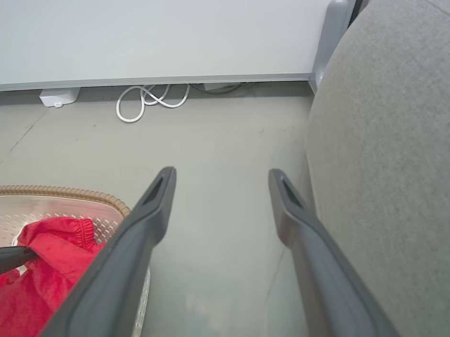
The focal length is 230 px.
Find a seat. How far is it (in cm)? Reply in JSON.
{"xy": [422, 160], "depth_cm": 13.0}
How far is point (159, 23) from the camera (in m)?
0.492
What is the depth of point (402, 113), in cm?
15.2
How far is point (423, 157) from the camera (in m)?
0.130
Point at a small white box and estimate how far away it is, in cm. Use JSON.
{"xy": [59, 95], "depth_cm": 64.4}
